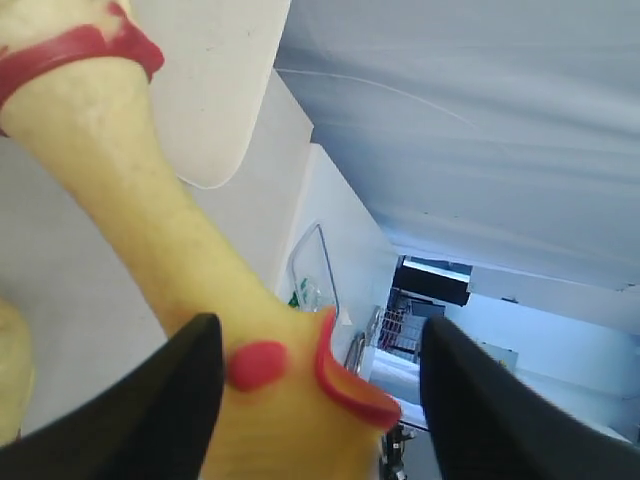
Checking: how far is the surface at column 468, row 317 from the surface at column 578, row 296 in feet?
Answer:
~4 feet
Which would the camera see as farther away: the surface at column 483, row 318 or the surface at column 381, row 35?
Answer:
the surface at column 483, row 318
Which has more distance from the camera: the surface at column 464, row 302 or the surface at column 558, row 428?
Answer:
the surface at column 464, row 302
